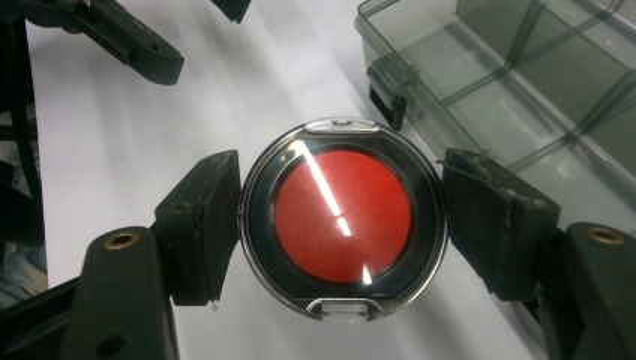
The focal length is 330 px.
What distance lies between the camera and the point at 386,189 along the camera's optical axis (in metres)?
0.091

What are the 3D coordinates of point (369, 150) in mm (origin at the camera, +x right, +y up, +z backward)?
(15, 9, -93)

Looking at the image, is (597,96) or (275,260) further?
(597,96)

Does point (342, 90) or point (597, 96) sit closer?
point (597, 96)

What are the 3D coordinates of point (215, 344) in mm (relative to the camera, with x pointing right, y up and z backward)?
(-47, -76, -151)

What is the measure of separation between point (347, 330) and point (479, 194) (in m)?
0.093

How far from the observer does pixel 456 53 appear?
0.185 metres

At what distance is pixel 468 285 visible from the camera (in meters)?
0.139

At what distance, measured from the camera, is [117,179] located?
0.669ft

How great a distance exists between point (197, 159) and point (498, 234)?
0.556 ft

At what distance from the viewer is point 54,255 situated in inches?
7.56

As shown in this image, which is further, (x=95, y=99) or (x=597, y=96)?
(x=95, y=99)

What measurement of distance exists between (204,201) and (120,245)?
18 mm

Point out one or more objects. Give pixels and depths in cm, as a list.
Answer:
- compartment box (527,83): 16.8 cm

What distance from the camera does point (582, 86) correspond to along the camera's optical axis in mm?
140

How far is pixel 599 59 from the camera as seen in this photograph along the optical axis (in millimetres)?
128

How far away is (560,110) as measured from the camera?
0.158m

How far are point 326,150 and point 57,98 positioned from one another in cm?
26.4
